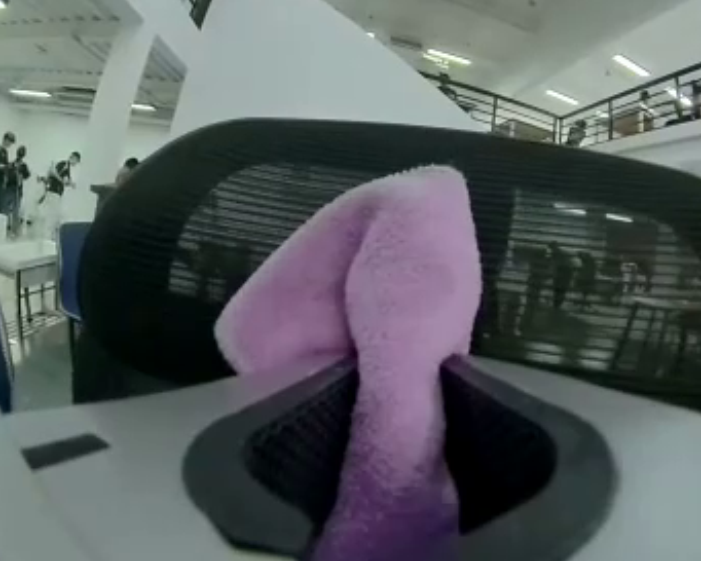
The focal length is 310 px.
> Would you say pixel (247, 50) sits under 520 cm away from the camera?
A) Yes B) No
A) Yes
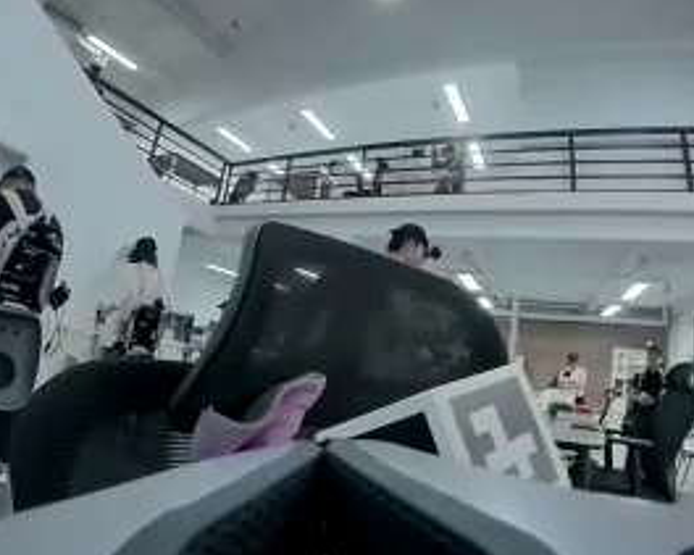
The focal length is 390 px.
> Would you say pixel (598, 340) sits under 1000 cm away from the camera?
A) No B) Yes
B) Yes
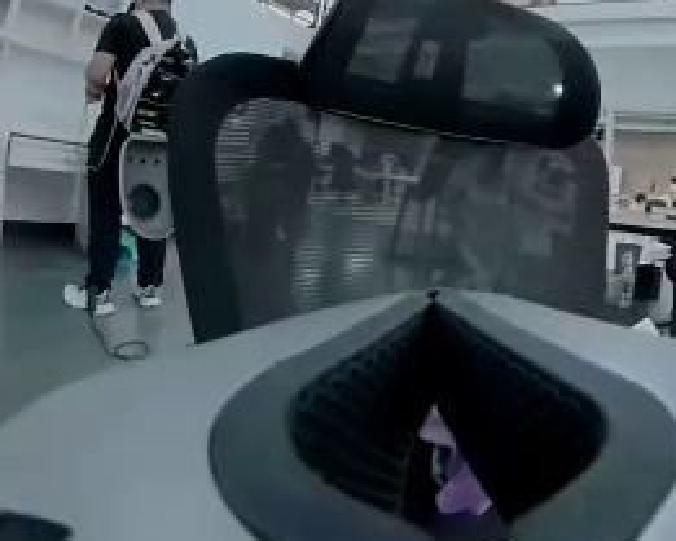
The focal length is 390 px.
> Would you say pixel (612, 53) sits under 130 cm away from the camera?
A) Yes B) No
B) No
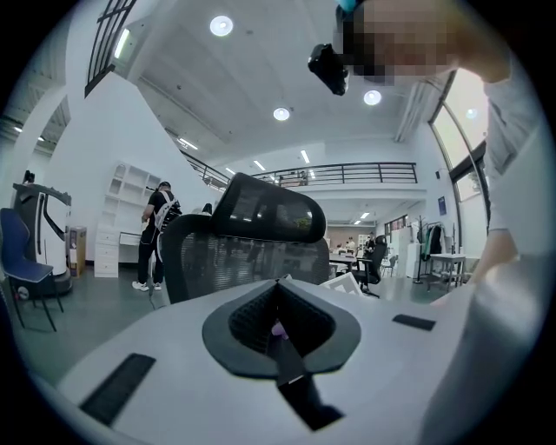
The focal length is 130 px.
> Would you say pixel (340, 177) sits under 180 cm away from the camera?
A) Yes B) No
B) No
